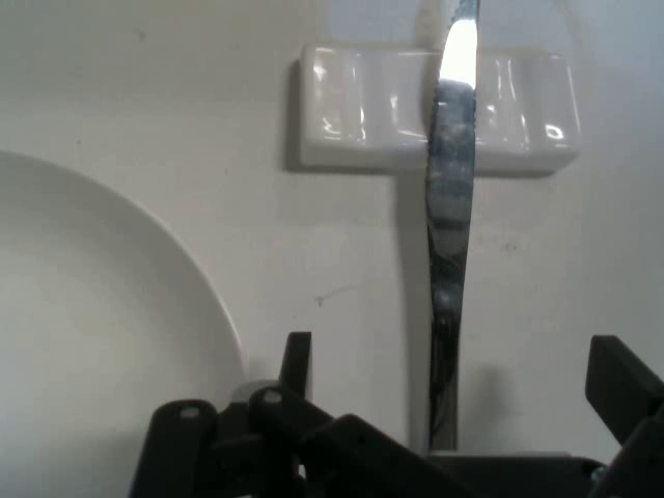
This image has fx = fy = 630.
<question>Estimate the camera's range to the knife located at (x=447, y=269). Roughly is fine.</question>
<answer>0.23m</answer>
<question>Checking: how far is the spot at (x=349, y=102) from my camera right now? Roughly is fine.</question>
<answer>0.22m</answer>
<question>How far is the spot at (x=304, y=110) located from the knife located at (x=447, y=269)? Roughly is fine.</question>
<answer>0.08m</answer>
